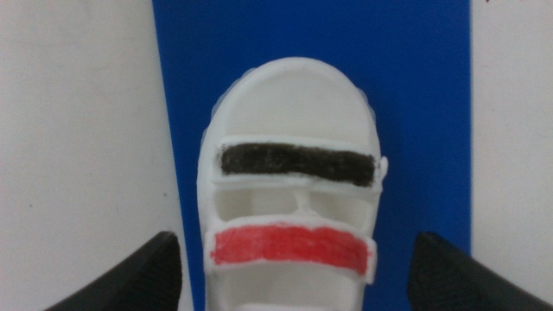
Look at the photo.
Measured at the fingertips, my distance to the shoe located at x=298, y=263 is 17 millimetres.
